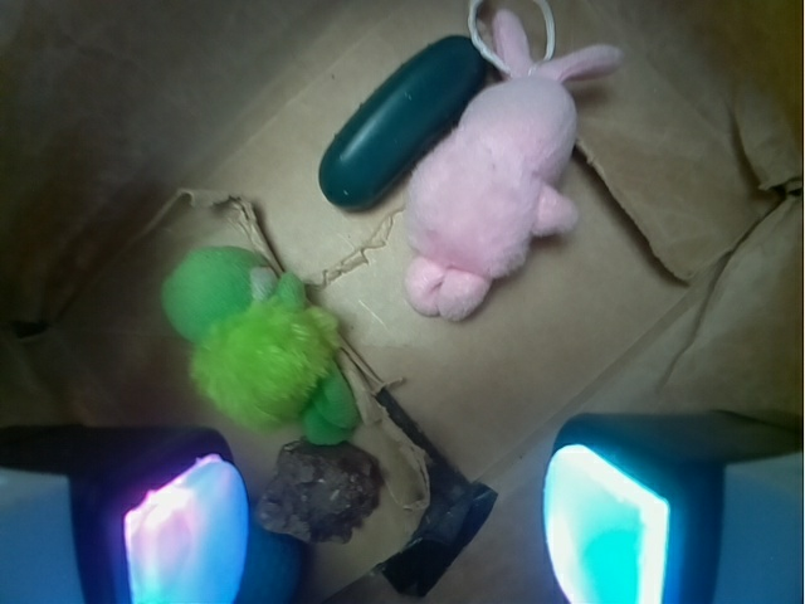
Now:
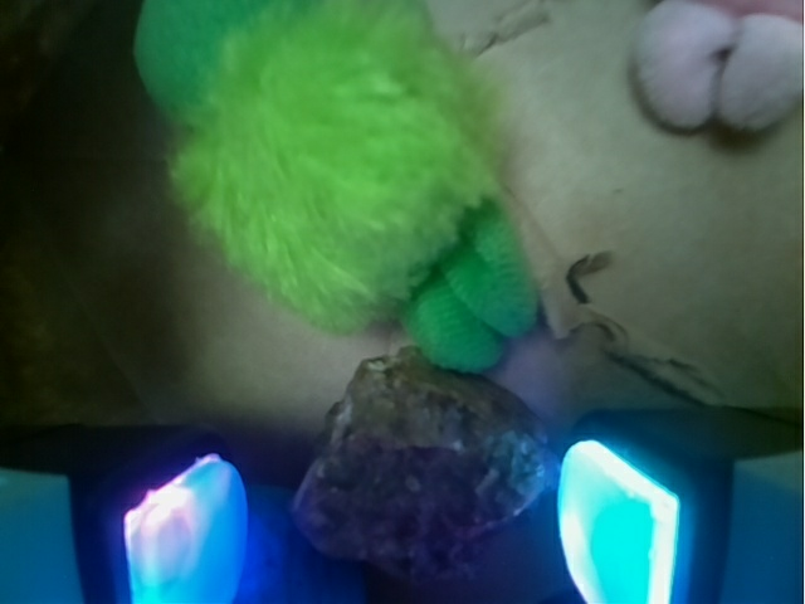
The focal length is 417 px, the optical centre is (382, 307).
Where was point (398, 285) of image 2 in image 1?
[291, 414]
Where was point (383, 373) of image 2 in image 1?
[290, 451]
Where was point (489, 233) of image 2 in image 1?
[327, 388]
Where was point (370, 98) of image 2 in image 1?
[269, 353]
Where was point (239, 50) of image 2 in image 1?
[216, 329]
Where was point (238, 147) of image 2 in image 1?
[219, 368]
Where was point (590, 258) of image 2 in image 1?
[394, 379]
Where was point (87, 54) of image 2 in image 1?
[116, 270]
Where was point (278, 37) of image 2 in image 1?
[232, 325]
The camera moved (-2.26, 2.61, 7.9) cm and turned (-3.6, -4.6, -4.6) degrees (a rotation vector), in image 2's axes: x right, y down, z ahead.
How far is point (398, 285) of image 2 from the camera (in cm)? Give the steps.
In image 1: (291, 414)
Lens distortion: small
Corrected for the turn = (291, 414) rotated by (3.6, 4.6, 4.6) degrees = (320, 379)
Disparity in y = 379 - 285 = 94 px
Pixels from centre = 379 - 307 = 72 px
Depth = (focal length · move down - pixels from centre · move ahead) / disparity = (417 · 2.61 - 72 · 7.9) / 94 = (1088.37 - 568.8) / 94 = 519.57 / 94 = 5.5 cm
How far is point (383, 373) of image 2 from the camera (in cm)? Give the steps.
In image 1: (290, 451)
Lens distortion: small
Corrected for the turn = (290, 451) rotated by (3.6, 4.6, 4.6) degrees = (316, 414)
Disparity in x = 316 - 383 = -67 px
Pixels from centre = 316 - 382 = -66 px
Depth = (focal length · move right - pixels from centre · move ahead) / disparity = (417 · (-2.26) - (-66) · 7.9) / (-67) = (-942.42 - (-521.4)) / (-67) = -421.02 / (-67) = 6.3 cm
